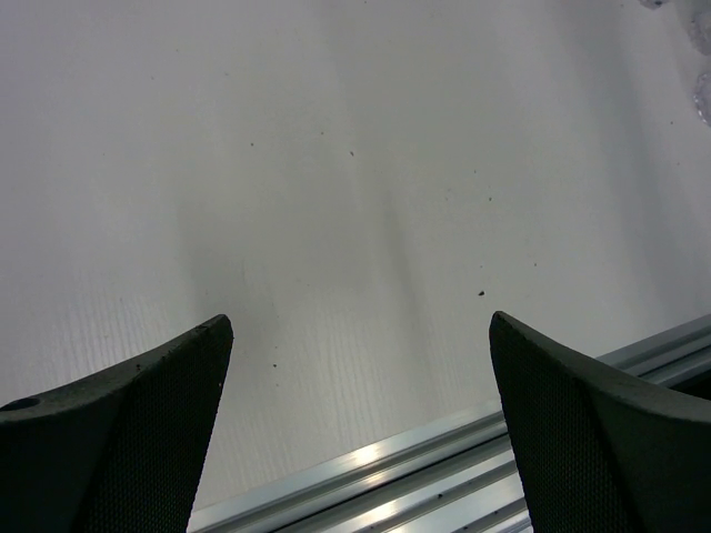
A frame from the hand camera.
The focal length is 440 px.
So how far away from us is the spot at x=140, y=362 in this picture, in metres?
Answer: The depth is 0.101 metres.
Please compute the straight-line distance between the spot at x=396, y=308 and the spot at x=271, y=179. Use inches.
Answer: Roughly 5.0 inches.
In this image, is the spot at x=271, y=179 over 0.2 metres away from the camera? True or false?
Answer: True
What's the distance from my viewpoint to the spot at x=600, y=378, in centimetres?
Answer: Depth: 9.0 centimetres.
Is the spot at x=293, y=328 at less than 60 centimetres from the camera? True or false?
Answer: True
